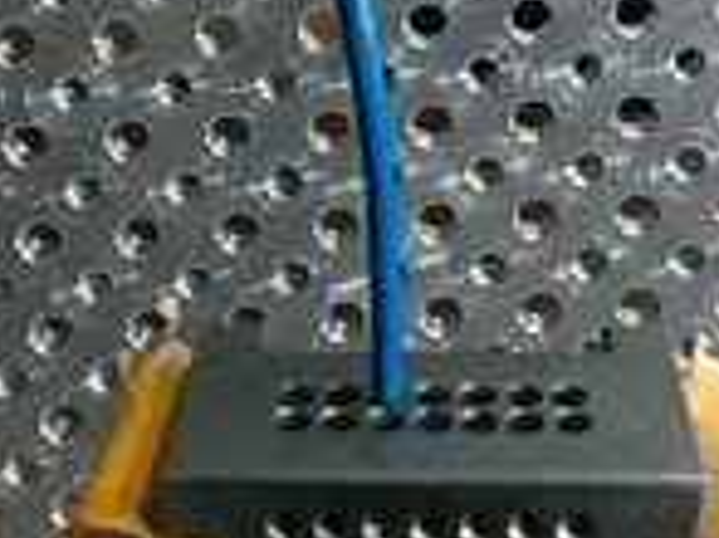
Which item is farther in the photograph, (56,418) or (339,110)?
(56,418)

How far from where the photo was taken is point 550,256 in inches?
11.56

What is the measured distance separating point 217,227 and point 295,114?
2.8 centimetres

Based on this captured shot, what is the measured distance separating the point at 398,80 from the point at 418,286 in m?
0.042

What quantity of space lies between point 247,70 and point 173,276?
0.149 ft

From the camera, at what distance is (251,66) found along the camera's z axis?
0.284m

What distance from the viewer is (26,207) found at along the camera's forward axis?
29.5 centimetres

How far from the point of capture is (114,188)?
29.3cm

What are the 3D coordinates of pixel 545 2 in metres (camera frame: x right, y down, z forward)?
(0.035, -0.051, 0.277)

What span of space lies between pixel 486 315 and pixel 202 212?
2.39 inches

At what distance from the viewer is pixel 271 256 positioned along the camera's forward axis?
296mm

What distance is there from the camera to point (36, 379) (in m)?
0.308

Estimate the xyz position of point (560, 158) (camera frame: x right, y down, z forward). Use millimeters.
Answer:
(39, -22, 287)

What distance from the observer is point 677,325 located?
0.976 ft

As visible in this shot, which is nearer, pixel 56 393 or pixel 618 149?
pixel 618 149

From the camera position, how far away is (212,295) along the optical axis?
0.300 meters

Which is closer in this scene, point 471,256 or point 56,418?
point 471,256
